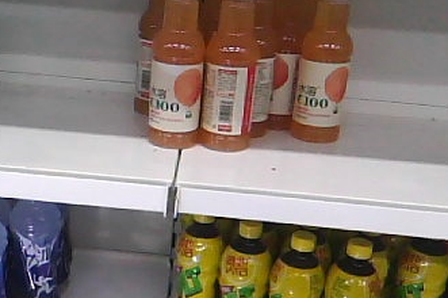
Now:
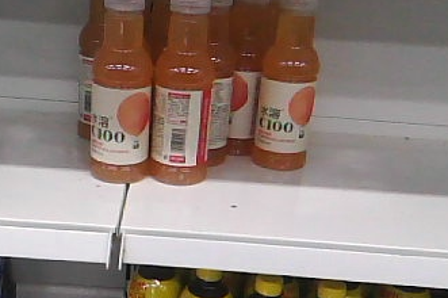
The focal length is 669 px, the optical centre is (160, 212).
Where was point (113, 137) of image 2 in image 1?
[169, 107]
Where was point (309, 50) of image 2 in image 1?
[343, 34]
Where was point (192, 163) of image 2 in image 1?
[238, 132]
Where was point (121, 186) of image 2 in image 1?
[174, 151]
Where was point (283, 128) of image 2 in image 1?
[319, 103]
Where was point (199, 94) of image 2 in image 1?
[245, 70]
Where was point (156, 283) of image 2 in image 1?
[202, 242]
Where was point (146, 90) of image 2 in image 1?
[199, 66]
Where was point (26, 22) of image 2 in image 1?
[91, 10]
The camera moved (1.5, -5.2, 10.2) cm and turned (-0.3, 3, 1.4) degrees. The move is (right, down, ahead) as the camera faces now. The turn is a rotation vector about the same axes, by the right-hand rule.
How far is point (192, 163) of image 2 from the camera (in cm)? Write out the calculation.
Match in image 1: (238, 132)
Lens distortion: small
Without the rotation = (238, 132) rotated by (0.3, -3, -1.4) degrees = (201, 127)
Shift in y = 127 - 163 = -36 px
Pixels from centre = 127 - 212 = -85 px
Depth = (focal length × move down - pixels from centre × move ahead) / shift = (669 × (-5.2) - (-85) × 10.2) / (-36) = (-3478.8 - (-867)) / (-36) = -2611.8 / (-36) = 72.6 cm
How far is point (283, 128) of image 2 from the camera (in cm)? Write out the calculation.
Match in image 1: (319, 103)
Lens distortion: small
Without the rotation = (319, 103) rotated by (0.3, -3, -1.4) degrees = (280, 97)
Shift in y = 97 - 128 = -31 px
Pixels from centre = 97 - 212 = -115 px
Depth = (focal length × move down - pixels from centre × move ahead) / shift = (669 × (-5.2) - (-115) × 10.2) / (-31) = (-3478.8 - (-1173)) / (-31) = -2305.8 / (-31) = 74.4 cm
